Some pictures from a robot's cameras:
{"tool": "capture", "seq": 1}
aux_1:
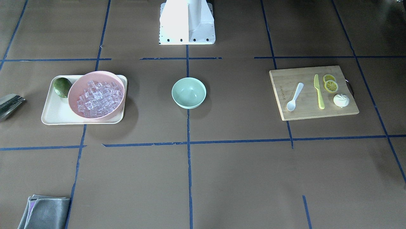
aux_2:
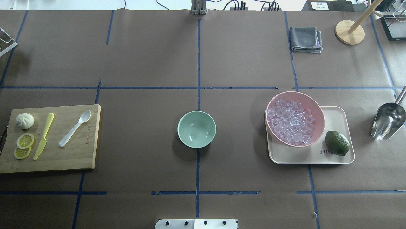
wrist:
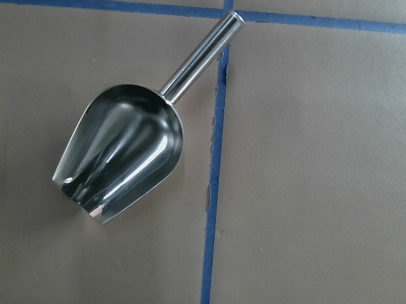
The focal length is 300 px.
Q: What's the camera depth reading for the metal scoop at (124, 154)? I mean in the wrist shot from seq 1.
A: About 0.289m
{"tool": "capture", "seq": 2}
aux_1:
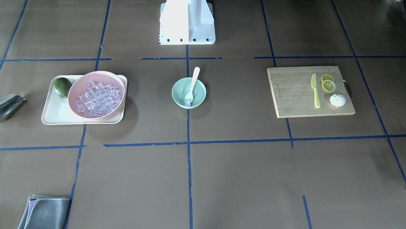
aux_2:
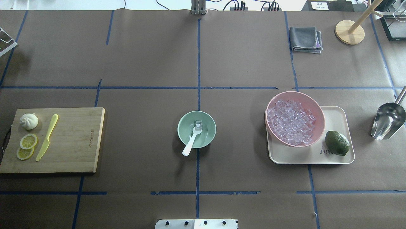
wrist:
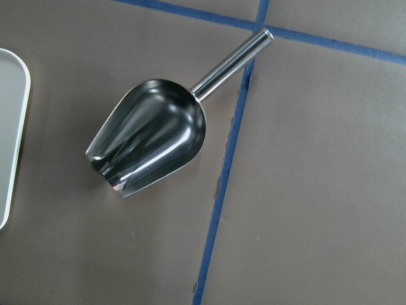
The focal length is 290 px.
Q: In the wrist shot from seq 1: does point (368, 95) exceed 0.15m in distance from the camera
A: Yes
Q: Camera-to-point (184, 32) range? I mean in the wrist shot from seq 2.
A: About 0.335m
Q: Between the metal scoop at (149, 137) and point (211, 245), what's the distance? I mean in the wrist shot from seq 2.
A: About 0.151m
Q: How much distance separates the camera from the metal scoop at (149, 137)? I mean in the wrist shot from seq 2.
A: About 0.320m
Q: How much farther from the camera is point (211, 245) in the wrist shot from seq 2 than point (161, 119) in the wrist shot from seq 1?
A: 0.076m
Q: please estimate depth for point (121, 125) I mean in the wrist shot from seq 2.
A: About 0.317m
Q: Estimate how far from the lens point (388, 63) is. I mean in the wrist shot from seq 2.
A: About 0.337m
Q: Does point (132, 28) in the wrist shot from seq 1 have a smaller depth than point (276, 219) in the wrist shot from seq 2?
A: Yes
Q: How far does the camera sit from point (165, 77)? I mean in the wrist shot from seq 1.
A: About 0.310m
